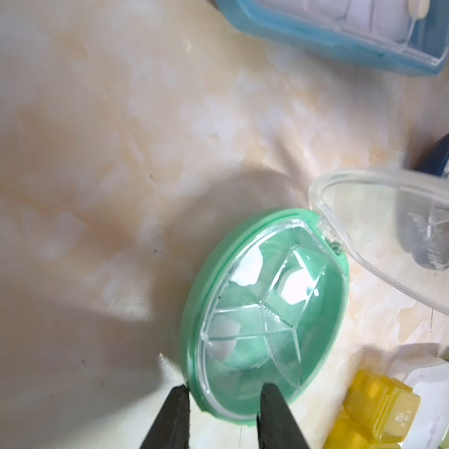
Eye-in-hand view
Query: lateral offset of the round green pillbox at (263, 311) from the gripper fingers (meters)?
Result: The arm's lateral step to align the jaws with the round green pillbox at (263, 311) is 0.015m to the right.
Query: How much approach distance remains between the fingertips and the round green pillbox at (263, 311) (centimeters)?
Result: The fingertips would draw level with the round green pillbox at (263, 311) after a forward move of 2.3cm.
